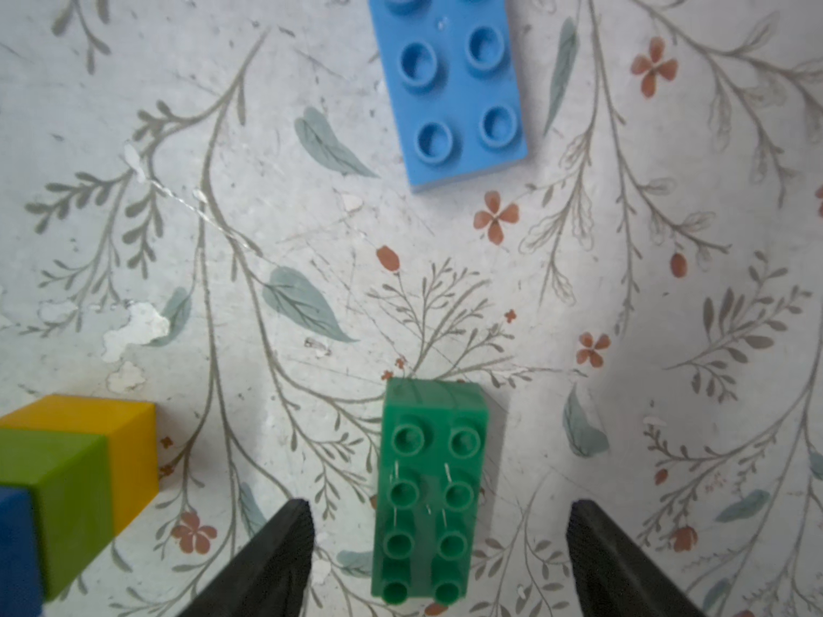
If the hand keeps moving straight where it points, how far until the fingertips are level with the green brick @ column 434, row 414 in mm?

21 mm

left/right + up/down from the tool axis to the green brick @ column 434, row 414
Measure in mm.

2 mm to the left, 16 mm up

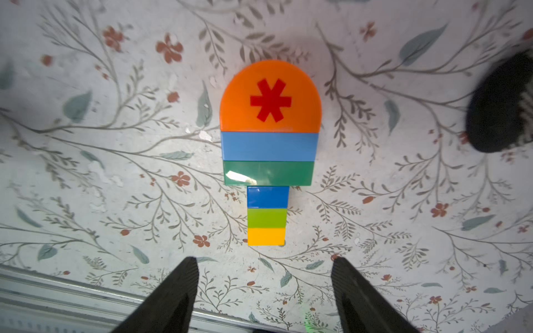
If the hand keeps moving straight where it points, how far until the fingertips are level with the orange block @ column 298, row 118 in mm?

50 mm

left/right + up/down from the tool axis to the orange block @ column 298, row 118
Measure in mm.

20 mm to the right, 60 mm up

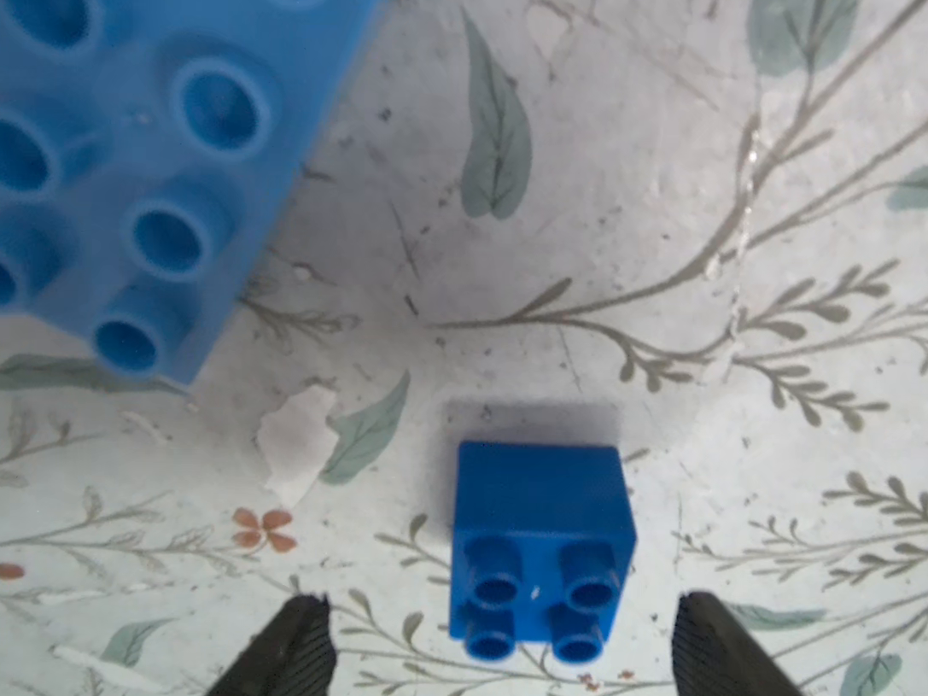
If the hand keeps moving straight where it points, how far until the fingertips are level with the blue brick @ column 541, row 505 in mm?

11 mm

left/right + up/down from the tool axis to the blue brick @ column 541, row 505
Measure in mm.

4 mm to the right, 14 mm up

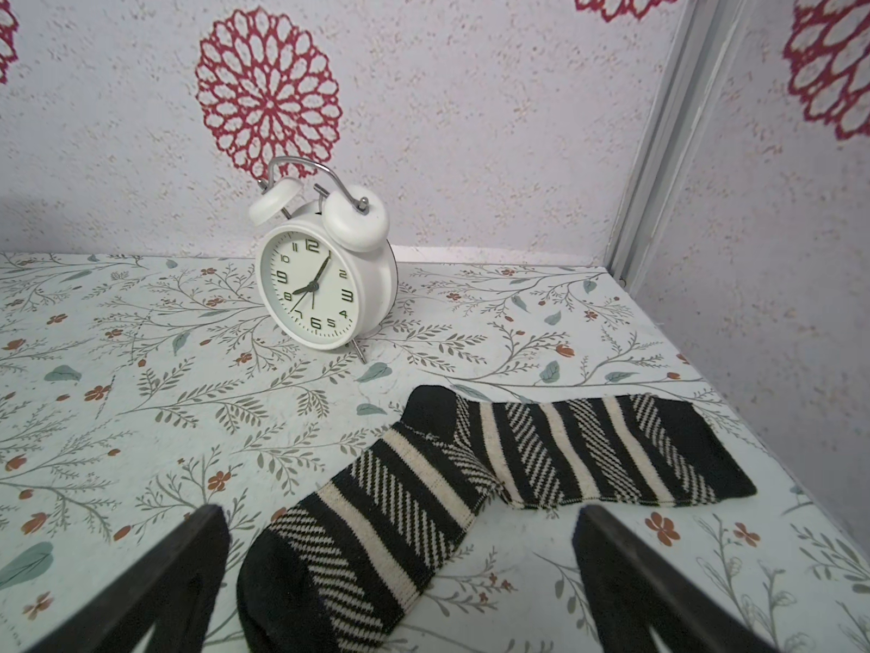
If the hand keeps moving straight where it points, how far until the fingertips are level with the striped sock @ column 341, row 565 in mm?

50 mm

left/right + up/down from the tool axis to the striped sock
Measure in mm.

31 mm to the left, 97 mm down

